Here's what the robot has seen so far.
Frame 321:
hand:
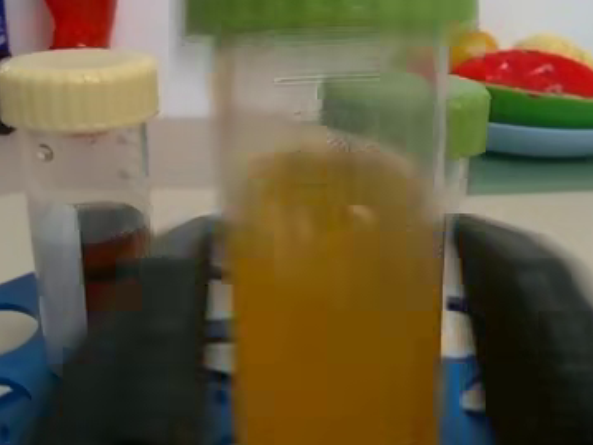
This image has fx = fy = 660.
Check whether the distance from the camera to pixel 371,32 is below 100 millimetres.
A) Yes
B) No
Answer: A
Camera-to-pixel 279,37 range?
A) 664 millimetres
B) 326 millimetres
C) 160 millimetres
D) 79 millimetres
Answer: D
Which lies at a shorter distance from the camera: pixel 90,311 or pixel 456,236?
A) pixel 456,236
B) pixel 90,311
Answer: A
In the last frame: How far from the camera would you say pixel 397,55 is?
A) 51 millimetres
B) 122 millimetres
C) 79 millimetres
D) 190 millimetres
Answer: C
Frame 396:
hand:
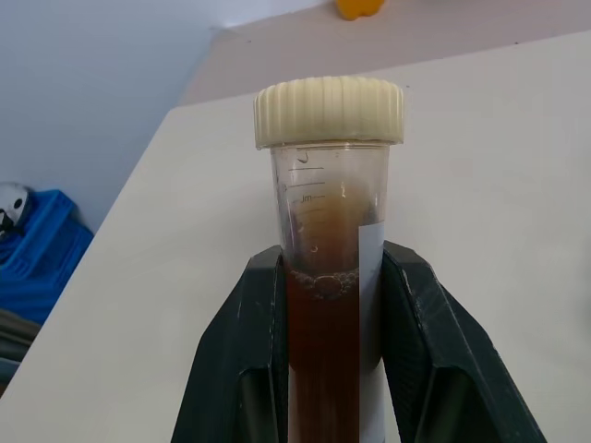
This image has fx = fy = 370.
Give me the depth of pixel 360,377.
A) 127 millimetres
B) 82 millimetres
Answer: B
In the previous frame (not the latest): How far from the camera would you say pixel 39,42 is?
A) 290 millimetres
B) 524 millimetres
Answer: B
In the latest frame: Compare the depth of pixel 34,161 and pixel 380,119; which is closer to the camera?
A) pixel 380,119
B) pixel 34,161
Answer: A
